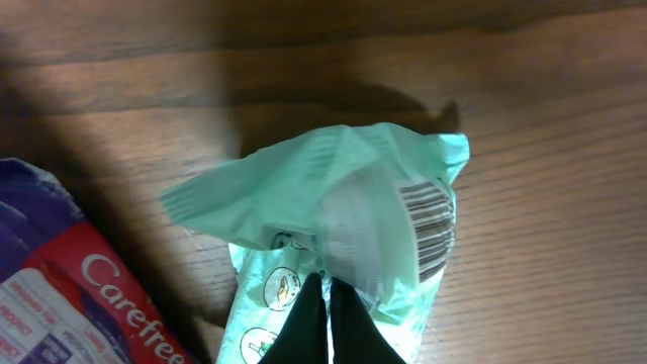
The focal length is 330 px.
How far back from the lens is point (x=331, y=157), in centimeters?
8.0 centimetres.
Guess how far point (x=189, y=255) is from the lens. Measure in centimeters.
11.7 centimetres.
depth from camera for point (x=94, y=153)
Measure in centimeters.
10.0 centimetres.
